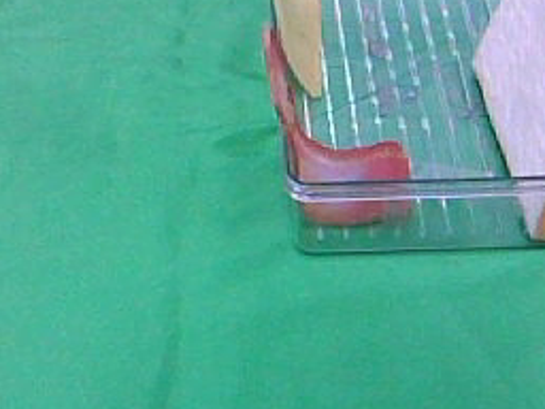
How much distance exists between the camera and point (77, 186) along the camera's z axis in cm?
47.0

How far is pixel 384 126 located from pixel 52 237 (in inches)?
6.37

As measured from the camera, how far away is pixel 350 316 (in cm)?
42.8

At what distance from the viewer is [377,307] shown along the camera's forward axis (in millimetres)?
430

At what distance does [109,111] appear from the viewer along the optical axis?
1.637ft

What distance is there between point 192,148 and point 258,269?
7.6 centimetres

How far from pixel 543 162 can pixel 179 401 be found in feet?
0.577

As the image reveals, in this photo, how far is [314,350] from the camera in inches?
16.43

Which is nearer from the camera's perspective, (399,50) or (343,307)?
(343,307)

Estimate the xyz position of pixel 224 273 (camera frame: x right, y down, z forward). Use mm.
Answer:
(-20, 29, 440)

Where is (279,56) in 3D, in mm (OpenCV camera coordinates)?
(3, -67, 476)

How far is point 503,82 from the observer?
476mm

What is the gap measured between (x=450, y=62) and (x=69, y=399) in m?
0.252

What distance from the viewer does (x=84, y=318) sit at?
424mm

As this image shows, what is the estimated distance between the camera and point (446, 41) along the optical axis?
1.749 feet

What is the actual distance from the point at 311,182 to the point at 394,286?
56mm

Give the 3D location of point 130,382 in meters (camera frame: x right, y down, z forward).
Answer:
(-0.055, 0.069, 0.406)

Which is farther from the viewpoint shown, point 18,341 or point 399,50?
point 399,50

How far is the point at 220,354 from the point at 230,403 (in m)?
0.022

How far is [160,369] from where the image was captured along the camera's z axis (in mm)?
410
